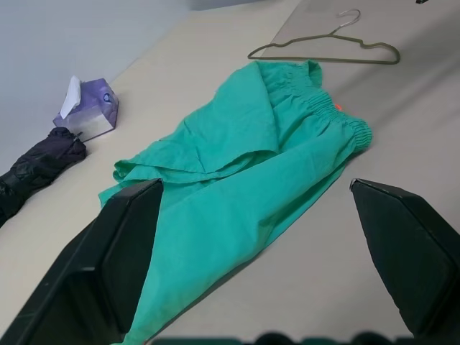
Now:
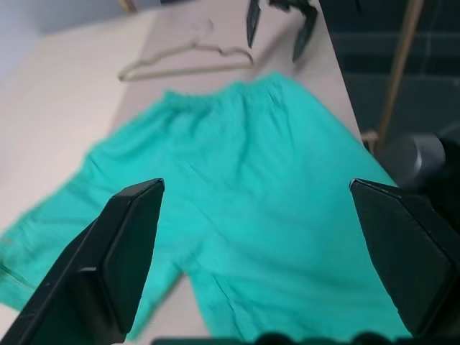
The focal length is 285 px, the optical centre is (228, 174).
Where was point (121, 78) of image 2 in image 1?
[249, 56]
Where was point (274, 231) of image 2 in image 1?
hidden
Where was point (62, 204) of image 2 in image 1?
[167, 156]
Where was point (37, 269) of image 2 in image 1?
hidden
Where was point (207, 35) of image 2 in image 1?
[350, 25]
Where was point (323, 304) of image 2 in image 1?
out of view
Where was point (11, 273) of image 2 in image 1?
hidden
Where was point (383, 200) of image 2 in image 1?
on the gripper
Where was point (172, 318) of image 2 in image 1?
[234, 296]
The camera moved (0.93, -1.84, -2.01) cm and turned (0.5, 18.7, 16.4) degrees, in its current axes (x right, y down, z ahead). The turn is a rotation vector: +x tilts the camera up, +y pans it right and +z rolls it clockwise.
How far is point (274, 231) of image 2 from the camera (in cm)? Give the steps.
Same point in image 1: hidden, so can't triangulate
Depth ≈ 28.6 cm
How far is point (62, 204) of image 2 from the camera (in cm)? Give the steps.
Same point in image 1: (167, 156)
Lens distortion: small
With the camera's turn undone = (167, 156) rotated by (-0.5, -18.7, -16.4) degrees = (57, 191)
Disparity in y = 191 - 204 = -13 px
Pixels from centre = 191 - 174 = 17 px
Depth = (focal length * move down - pixels from centre * move ahead) / disparity = (285 * (-1.84) - 17 * (-2.01)) / (-13) = (-524.4 - (-34.17)) / (-13) = -490.23 / (-13) = 37.7 cm
